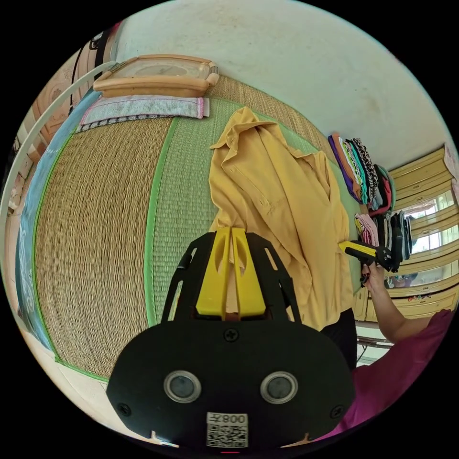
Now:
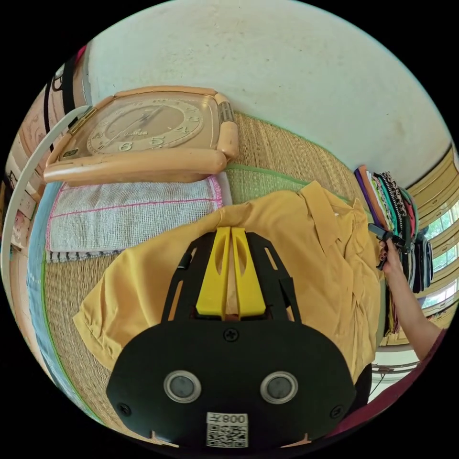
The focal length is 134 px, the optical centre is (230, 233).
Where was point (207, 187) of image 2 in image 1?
[196, 99]
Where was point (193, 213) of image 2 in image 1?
[187, 104]
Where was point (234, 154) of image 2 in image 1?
[213, 84]
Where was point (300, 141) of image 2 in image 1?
[272, 99]
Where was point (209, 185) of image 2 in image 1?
[197, 99]
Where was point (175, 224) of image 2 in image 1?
[176, 107]
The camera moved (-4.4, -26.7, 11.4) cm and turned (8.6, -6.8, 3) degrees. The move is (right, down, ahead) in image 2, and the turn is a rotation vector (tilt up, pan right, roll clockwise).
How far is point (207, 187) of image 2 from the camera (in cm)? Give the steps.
In image 1: (196, 99)
Lens distortion: too large to triangulate
Depth ~ 22.2 cm
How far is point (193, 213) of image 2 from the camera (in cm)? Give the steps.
In image 1: (187, 104)
Lens distortion: too large to triangulate
Depth ~ 19.6 cm
